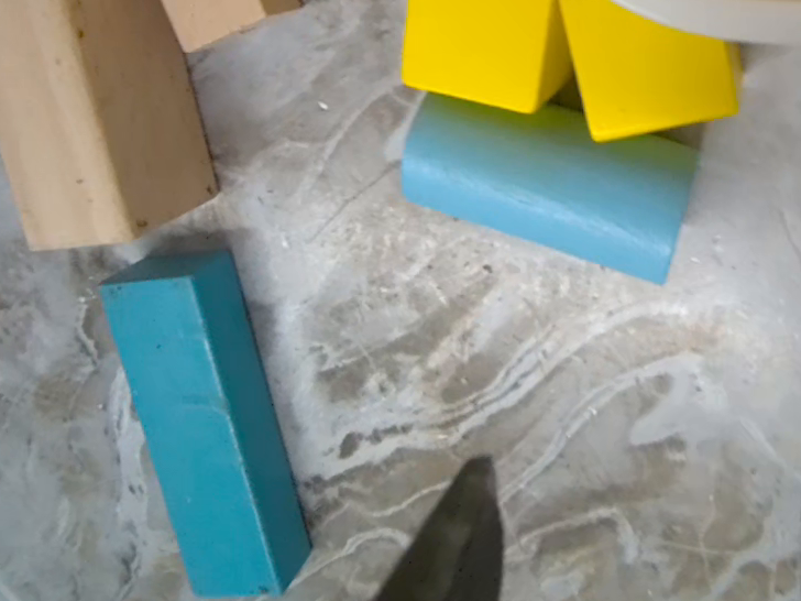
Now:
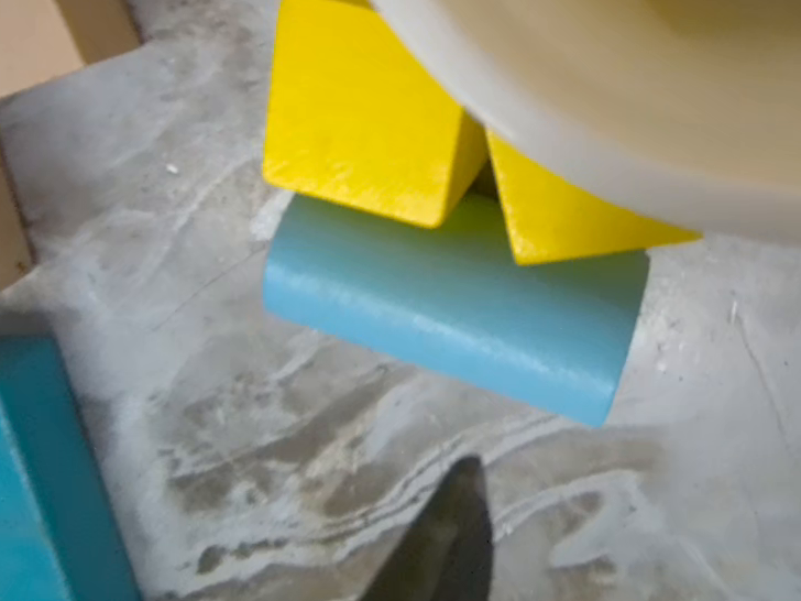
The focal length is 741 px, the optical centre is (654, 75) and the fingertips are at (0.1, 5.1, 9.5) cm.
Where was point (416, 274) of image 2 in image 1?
[517, 157]
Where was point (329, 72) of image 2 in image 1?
out of view
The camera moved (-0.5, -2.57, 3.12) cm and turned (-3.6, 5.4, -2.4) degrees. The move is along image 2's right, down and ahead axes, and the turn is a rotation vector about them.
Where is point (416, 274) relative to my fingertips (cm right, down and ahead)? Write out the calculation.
Same point in image 1: (517, 157)
Lens distortion: small
With the camera's turn undone = (517, 157) rotated by (3.6, -5.4, 2.4) degrees = (442, 104)
Shift in y = 104 - 274 = -170 px
Pixels from centre = 104 - 75 = 29 px
Depth = (focal length * move down - pixels from centre * move ahead) / shift = (741 * (-2.57) - 29 * 3.12) / (-170) = (-1904.37 - 90.48) / (-170) = -1994.85 / (-170) = 11.7 cm
Right of the camera ≈ -3.8 cm
Down from the camera ≈ 2.9 cm
Offset = (right, down, depth) - fingertips = (-3.8, 2.9, 11.7) - (0.1, 5.1, 9.5) = (-3.9, -2.2, 2.2) cm
Is that point where the fingertips would close? no
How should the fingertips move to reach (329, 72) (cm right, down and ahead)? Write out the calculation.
Same point in image 1: out of view, so can't triangulate
Estimated depth ≈ 11.1 cm
Right of the camera = (x - centre x) * depth / focal length = (329 - 654) * 11.1 / 741 = -4.9 cm
Down from the camera = (y - centre y) * depth / focal length = (72 - 75) * 11.1 / 741 = 0.0 cm
Offset = (right, down, depth) - fingertips = (-4.9, 0.0, 11.1) - (0.1, 5.1, 9.5) = (-5.0, -5.1, 1.6) cm
Is that point where the fingertips would close? no
